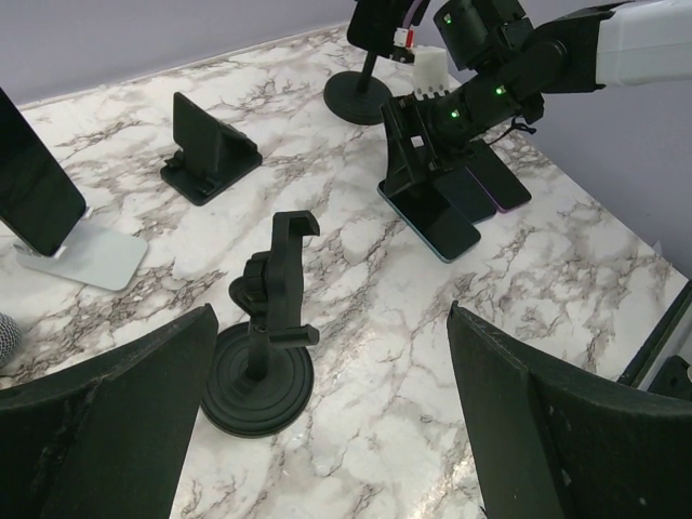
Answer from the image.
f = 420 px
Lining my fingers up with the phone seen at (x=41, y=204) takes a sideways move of 265mm left.
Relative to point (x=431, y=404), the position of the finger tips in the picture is higher.
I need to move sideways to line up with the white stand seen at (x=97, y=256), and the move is 254mm left.
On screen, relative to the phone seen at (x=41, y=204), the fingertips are lower.
